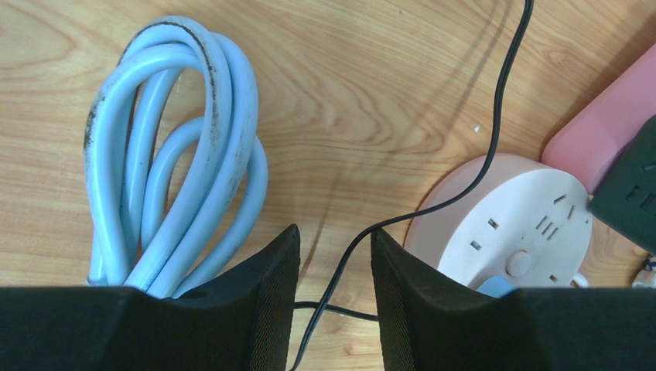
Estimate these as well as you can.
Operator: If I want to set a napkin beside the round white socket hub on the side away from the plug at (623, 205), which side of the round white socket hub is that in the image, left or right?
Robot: left
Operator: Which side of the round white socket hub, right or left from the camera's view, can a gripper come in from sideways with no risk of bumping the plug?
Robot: left
